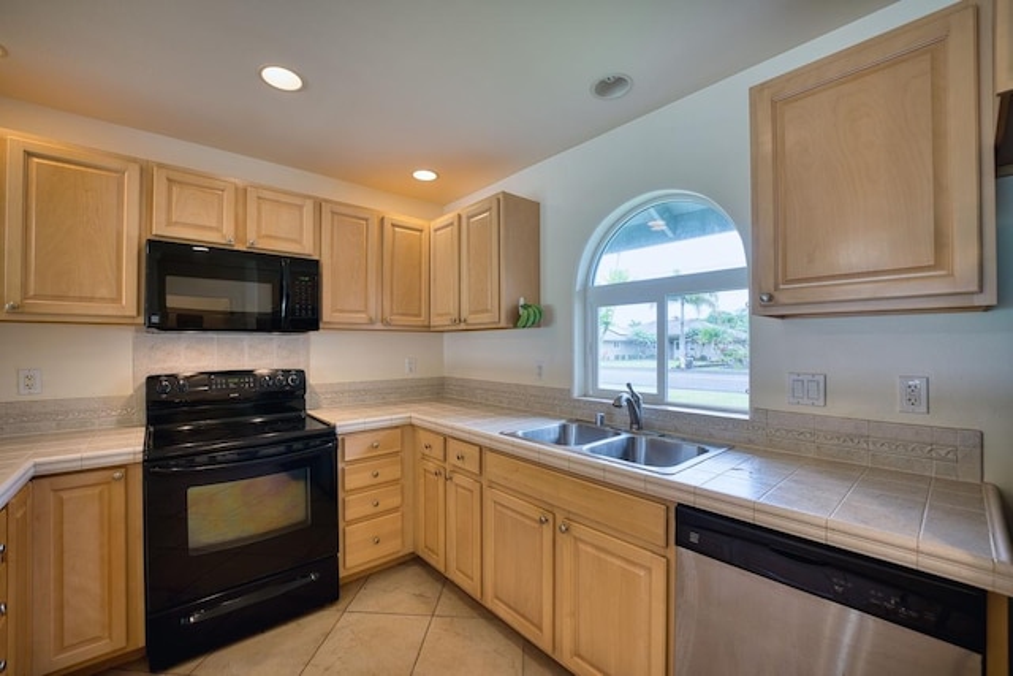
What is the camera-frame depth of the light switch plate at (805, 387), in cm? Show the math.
Opposite edges: (788, 389), (825, 389)
True size across the view ≈ 13.4 cm
Size in the image = 825 - 788 = 37 px
Focal length ≈ 440 px
Distance from the camera = focal length * true size / size in the image = 440 * 13.4 / 37 = 159.4 cm
